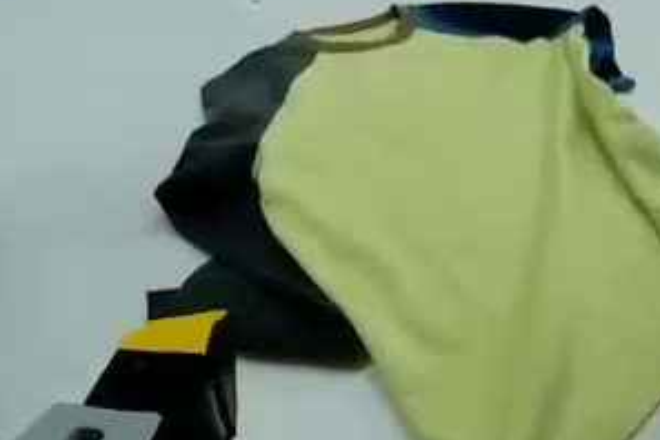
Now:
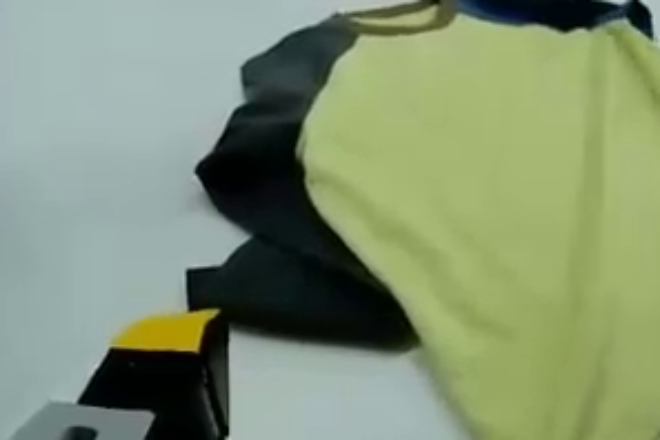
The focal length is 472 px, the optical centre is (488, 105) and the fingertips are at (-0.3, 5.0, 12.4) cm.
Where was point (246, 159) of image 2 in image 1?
[203, 182]
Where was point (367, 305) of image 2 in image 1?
[320, 325]
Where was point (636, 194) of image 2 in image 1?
[591, 206]
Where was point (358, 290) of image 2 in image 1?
[312, 310]
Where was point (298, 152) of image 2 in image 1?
[254, 172]
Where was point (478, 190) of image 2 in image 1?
[432, 206]
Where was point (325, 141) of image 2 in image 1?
[281, 160]
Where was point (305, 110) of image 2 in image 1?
[262, 130]
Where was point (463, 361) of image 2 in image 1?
[414, 378]
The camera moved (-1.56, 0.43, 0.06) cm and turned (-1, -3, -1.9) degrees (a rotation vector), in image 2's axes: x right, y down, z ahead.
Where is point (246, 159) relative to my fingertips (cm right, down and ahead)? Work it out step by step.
Match in image 1: (203, 182)
Lens distortion: too large to triangulate
Estimated depth ≈ 24.5 cm
Right of the camera ≈ -13.9 cm
Down from the camera ≈ 3.1 cm
Offset = (right, down, depth) - fingertips = (-13.9, 3.1, 24.5) - (-0.3, 5.0, 12.4) = (-13.6, -1.9, 12.1) cm
Would the fingertips close on that exact spot? no
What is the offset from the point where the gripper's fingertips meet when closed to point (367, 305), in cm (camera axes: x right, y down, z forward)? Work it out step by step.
Match in image 1: (320, 325)
Lens distortion: too large to triangulate
Estimated depth ≈ 19.6 cm
Right of the camera ≈ -5.5 cm
Down from the camera ≈ 9.1 cm
Offset = (right, down, depth) - fingertips = (-5.5, 9.1, 19.6) - (-0.3, 5.0, 12.4) = (-5.2, 4.1, 7.2) cm
Would the fingertips close on that exact spot? no
